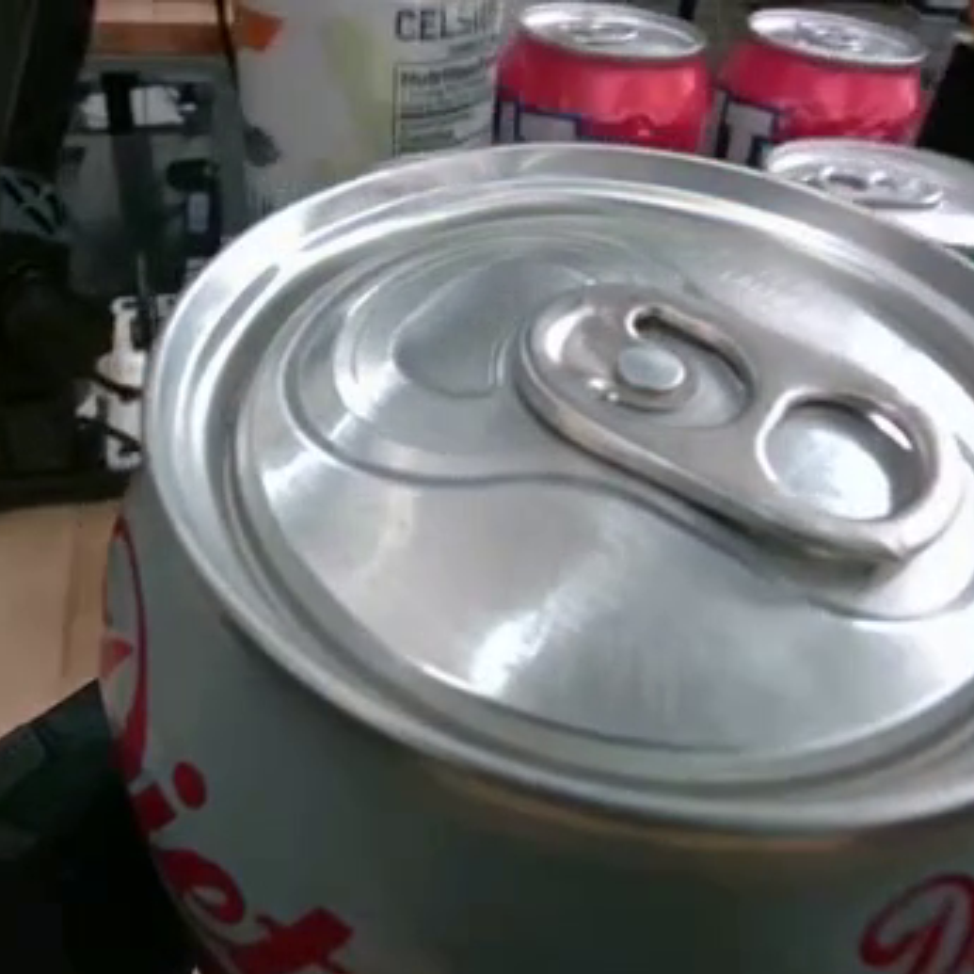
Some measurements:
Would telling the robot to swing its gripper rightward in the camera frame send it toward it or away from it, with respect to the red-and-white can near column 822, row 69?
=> toward it
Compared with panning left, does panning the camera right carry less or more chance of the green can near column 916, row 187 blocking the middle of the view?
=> more
